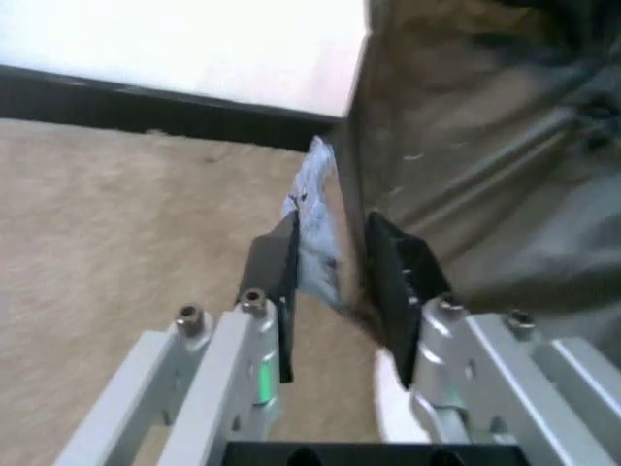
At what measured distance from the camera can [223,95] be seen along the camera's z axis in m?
0.408

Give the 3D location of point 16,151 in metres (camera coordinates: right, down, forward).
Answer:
(-0.342, -0.074, 0.364)

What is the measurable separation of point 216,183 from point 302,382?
22.1 cm

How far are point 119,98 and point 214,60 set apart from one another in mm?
128

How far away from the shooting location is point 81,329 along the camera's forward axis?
0.295 m

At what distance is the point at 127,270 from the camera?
33.4cm

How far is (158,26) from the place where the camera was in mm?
341

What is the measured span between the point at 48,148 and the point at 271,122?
0.898ft

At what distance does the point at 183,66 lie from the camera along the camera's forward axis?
37.5 centimetres

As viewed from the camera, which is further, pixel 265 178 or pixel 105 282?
pixel 265 178

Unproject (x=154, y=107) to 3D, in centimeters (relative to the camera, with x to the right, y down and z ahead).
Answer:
(-19.8, -12.4, 40.2)

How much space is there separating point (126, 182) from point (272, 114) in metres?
0.194

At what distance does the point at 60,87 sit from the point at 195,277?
0.784ft

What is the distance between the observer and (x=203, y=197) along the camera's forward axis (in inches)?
15.81

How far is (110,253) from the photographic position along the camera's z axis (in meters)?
0.337

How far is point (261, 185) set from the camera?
43.0cm

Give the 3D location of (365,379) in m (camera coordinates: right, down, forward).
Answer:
(0.060, 0.113, 0.332)

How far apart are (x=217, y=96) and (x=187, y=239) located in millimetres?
146

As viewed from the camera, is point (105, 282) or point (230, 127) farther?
point (230, 127)

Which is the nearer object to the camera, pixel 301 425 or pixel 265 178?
pixel 301 425

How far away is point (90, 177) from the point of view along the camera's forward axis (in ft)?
1.226
